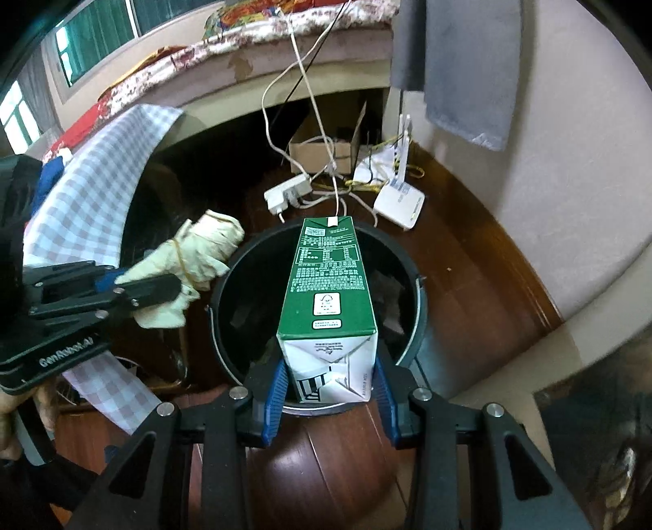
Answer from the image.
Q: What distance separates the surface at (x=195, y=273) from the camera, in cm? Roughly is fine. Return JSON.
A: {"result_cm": 15}
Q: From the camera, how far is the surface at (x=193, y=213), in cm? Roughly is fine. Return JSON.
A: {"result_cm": 67}
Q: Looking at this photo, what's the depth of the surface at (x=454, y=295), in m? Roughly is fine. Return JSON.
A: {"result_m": 0.51}
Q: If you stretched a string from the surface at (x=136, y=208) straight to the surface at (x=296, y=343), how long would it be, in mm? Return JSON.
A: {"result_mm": 652}
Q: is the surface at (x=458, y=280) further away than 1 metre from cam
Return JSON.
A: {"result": false}
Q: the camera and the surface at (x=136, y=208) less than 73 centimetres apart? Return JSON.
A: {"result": true}
